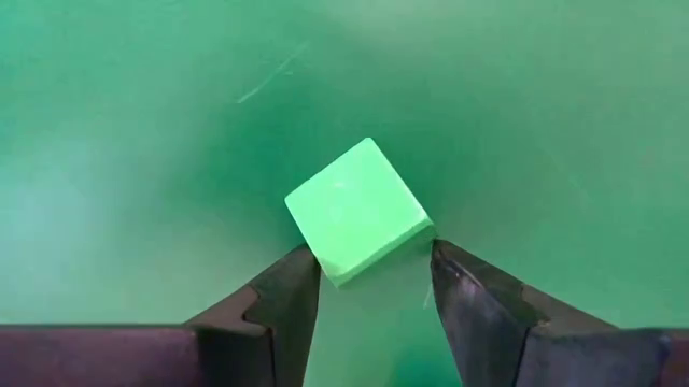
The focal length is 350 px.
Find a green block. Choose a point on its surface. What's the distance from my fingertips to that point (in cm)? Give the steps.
Where the fingertips would meet: at (379, 257), depth ≈ 11.0 cm
Green block: at (357, 211), depth ≈ 9.2 cm
Forward = object depth − fingertip depth = 9.2 − 11.0 = -1.8 cm
Right of the fingertips ≈ -0.7 cm
Down from the fingertips ≈ -1.5 cm
Distance = √(forward² + right² + down²) = √((-1.8)² + (-0.7)² + (-1.5)²) = 2.4 cm
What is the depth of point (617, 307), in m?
0.139
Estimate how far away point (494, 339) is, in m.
0.070
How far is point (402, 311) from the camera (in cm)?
12.5
